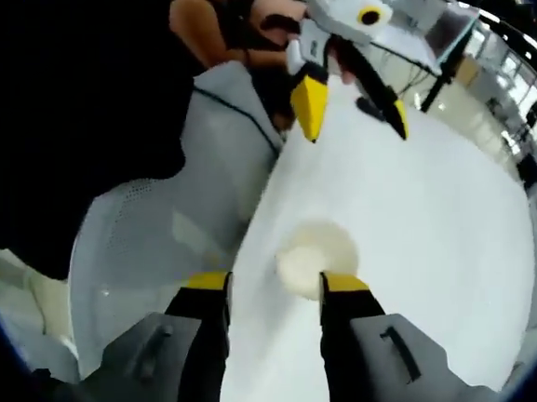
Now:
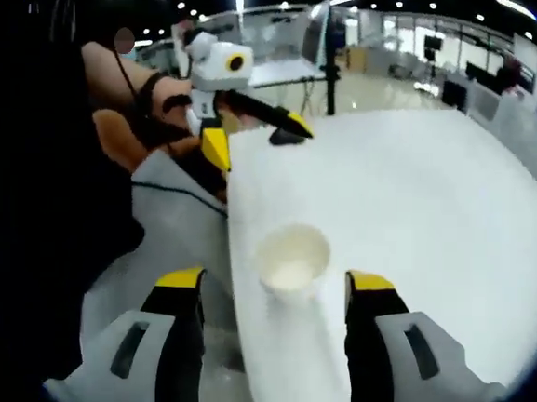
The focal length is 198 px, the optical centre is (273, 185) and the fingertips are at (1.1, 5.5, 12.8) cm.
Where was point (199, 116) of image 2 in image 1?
[304, 56]
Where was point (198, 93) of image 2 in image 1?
[312, 26]
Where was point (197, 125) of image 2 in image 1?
[298, 65]
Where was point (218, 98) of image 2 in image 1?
[331, 41]
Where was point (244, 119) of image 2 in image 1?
[346, 74]
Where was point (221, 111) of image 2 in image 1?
[329, 57]
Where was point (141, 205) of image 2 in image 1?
[194, 115]
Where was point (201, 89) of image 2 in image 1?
[318, 24]
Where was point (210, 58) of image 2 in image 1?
out of view
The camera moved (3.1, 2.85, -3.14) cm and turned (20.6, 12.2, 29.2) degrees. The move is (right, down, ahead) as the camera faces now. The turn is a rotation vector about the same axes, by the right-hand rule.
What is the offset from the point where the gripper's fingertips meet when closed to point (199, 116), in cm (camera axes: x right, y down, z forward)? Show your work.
Same point in image 1: (304, 56)
Lens distortion: too large to triangulate
Depth by eye ≈ 19.1 cm
Right of the camera ≈ -7.8 cm
Down from the camera ≈ -7.3 cm
From the fingertips = (right, down, depth) − fingertips = (-7.8, -7.3, 19.1) − (1.1, 5.5, 12.8) = (-8.9, -12.8, 6.3) cm
If I closed now, would that point be between the fingertips? no
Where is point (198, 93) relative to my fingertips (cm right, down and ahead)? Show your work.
Same point in image 1: (312, 26)
Lens distortion: too large to triangulate
Depth by eye ≈ 21.9 cm
Right of the camera ≈ -9.5 cm
Down from the camera ≈ -11.7 cm
From the fingertips = (right, down, depth) − fingertips = (-9.5, -11.7, 21.9) − (1.1, 5.5, 12.8) = (-10.6, -17.2, 9.1) cm
If I closed now, would that point be between the fingertips? no
